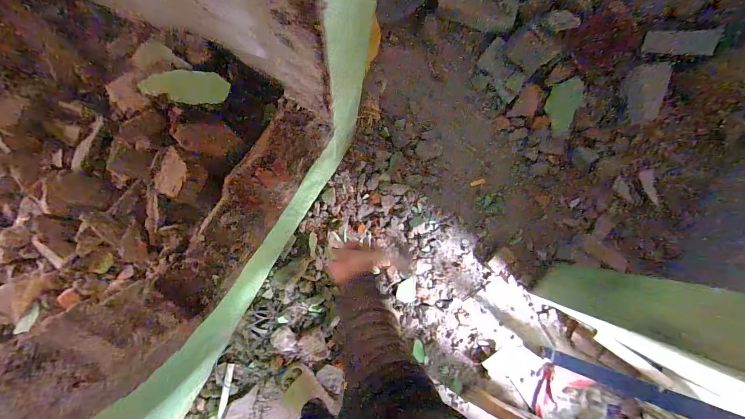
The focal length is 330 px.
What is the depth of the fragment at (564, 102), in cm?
125.7
